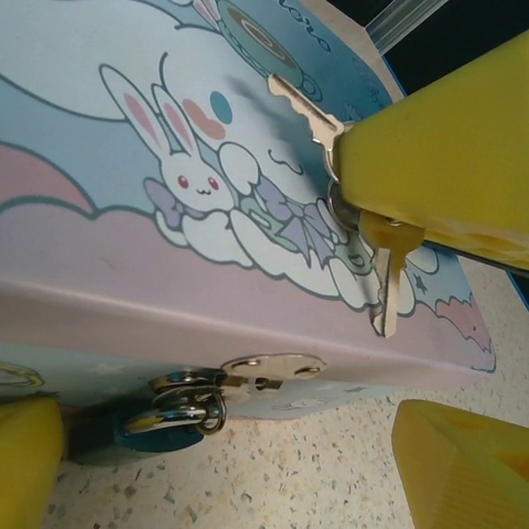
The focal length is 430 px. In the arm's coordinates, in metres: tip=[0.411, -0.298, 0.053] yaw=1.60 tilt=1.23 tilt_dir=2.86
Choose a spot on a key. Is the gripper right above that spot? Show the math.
Key: at (392, 239)
Where the gripper would land: (191, 433)
Error right in the picture ≈ 0.007 m
Error up in the picture ≈ 0.027 m
Picture right, in the arm's axes = (cos(yaw), sin(yaw)) = (cos(1.60), sin(1.60)) = (-0.029, 1.000)
Picture up, in the arm's axes = (-sin(yaw), cos(yaw)) = (-1.000, -0.029)
Move = error right · picture right + error up · picture up = 0.007 · (-0.029, 1.000) + 0.027 · (-1.000, -0.029) = (-0.027, 0.006) m
New position = tip + move = (0.411, -0.298) + (-0.027, 0.006) = (0.384, -0.292) m
Distance to move = √((-0.027)² + 0.006²) = 0.028 m
Lined up (within 0.02 m)? 0.028 ≥ 0.02, so no
